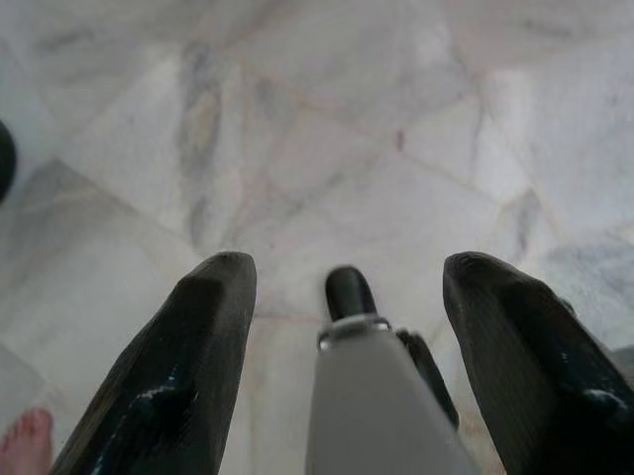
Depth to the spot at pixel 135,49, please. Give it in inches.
That's 30 in.
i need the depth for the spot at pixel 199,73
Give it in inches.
The spot at pixel 199,73 sits about 28 in away.
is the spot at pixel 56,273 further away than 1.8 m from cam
no
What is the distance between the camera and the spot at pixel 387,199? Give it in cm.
Approximately 66 cm.
